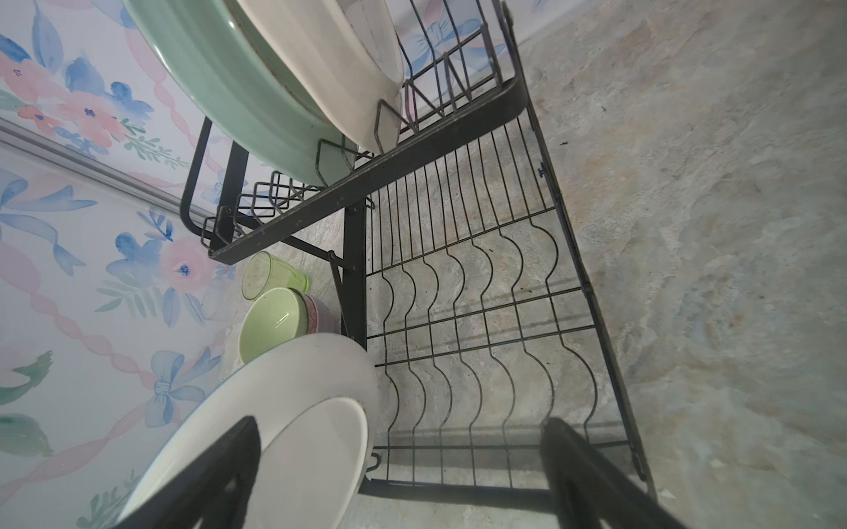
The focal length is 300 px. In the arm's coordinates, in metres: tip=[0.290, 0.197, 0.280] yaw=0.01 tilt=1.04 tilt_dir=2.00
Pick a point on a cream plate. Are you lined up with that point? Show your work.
Cream plate: at (321, 55)
Going straight down, the gripper lands at: (548, 418)
Error right in the image: about -0.014 m
Error up in the image: about 0.140 m
Image right, in the arm's axes = (cos(yaw), sin(yaw)) = (cos(0.01), sin(0.01)) = (1.000, 0.010)
Image up, in the arm's axes = (-sin(yaw), cos(yaw)) = (-0.010, 1.000)
Move = error right * image right + error up * image up = -0.014 * (1.000, 0.010) + 0.140 * (-0.010, 1.000) = (-0.015, 0.140) m
Target = tip + move = (0.290, 0.197) + (-0.015, 0.140) = (0.275, 0.337) m
Distance to move = sqrt((-0.015)^2 + 0.140^2) = 0.141 m
Lined up (within 0.02 m)? 0.141 >= 0.02, so no
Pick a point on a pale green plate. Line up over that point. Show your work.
Pale green plate: at (230, 77)
Going straight down, the gripper lands at: (548, 418)
Error right in the image: about -0.061 m
Error up in the image: about 0.146 m
Image right, in the arm's axes = (cos(yaw), sin(yaw)) = (cos(0.01), sin(0.01)) = (1.000, 0.010)
Image up, in the arm's axes = (-sin(yaw), cos(yaw)) = (-0.010, 1.000)
Move = error right * image right + error up * image up = -0.061 * (1.000, 0.010) + 0.146 * (-0.010, 1.000) = (-0.062, 0.145) m
Target = tip + move = (0.290, 0.197) + (-0.062, 0.145) = (0.228, 0.342) m
Distance to move = sqrt((-0.062)^2 + 0.145^2) = 0.158 m
Lined up already (within 0.02 m)? 0.158 >= 0.02, so no
